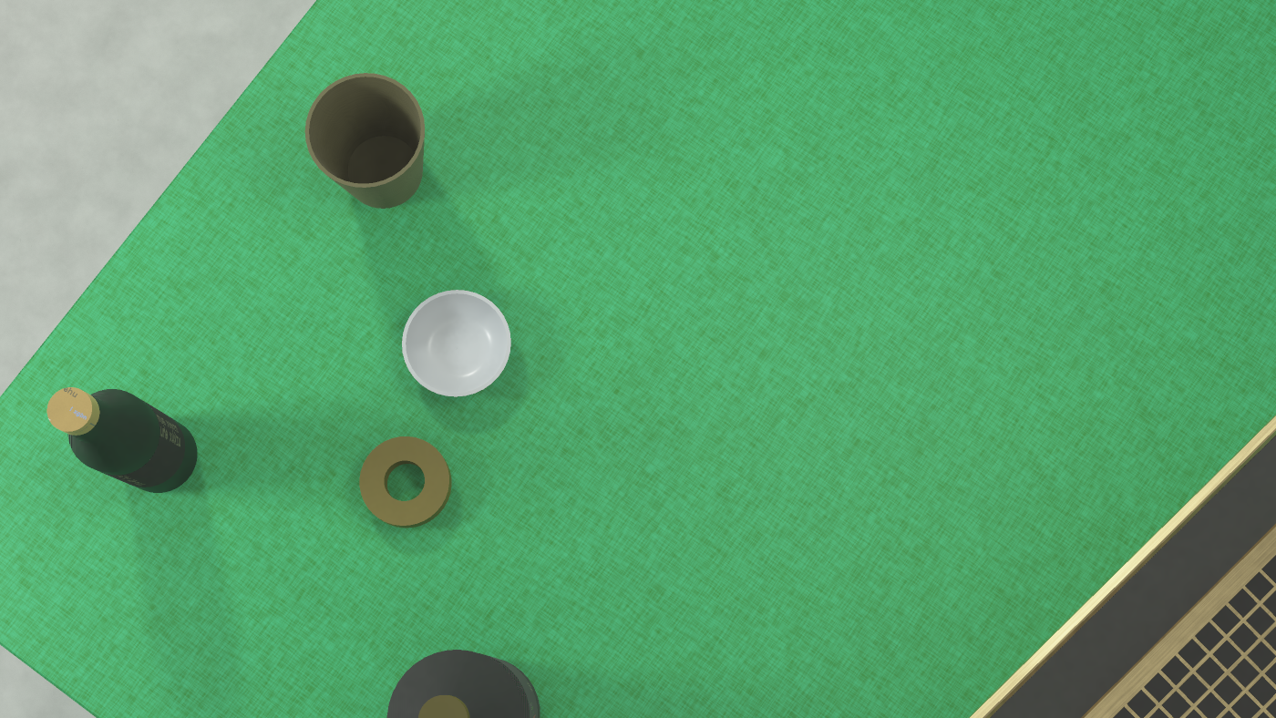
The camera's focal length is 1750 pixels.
I need to know which is nearer the camera, the surface at (418, 186) or the bottle near (125, 437). Reply in plain English. Of the surface at (418, 186) and the bottle near (125, 437), nearest the camera position is the bottle near (125, 437).
Pick the nearer of the bowl near (456, 343) and the surface at (263, 52). Reply in plain English. Out of the bowl near (456, 343) and the surface at (263, 52), closest to the camera is the bowl near (456, 343).
How far is the bottle near (125, 437) from the bowl near (456, 343)? Reply in plain English. Straight-line distance, the bottle near (125, 437) to the bowl near (456, 343): 29cm.
What's the z-distance of the cup near (368, 138) from the camera? Reply in plain English. The distance from the camera to the cup near (368, 138) is 144cm.
Is the surface at (406, 570) at less than 100cm from the camera? Answer yes or no. no
For this image, determine the depth of the surface at (1212, 580). Reply in plain English. The range from the camera to the surface at (1212, 580) is 135cm.
In this picture, how far from the camera is the surface at (586, 200)? Reply in plain English. The distance from the camera to the surface at (586, 200) is 144cm.
